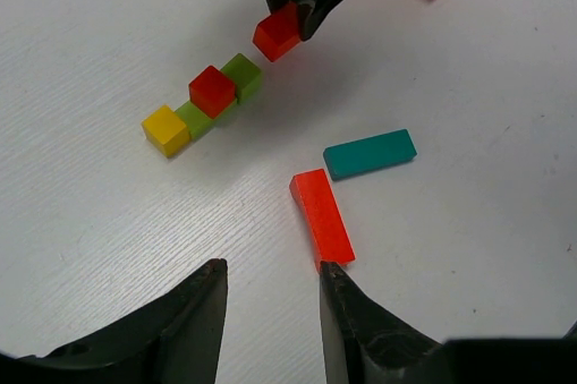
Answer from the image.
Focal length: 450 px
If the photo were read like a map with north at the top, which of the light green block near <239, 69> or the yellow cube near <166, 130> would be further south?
the yellow cube

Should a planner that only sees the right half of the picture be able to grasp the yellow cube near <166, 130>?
no

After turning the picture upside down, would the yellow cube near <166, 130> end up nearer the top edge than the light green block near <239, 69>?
yes

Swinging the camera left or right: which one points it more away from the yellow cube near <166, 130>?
right

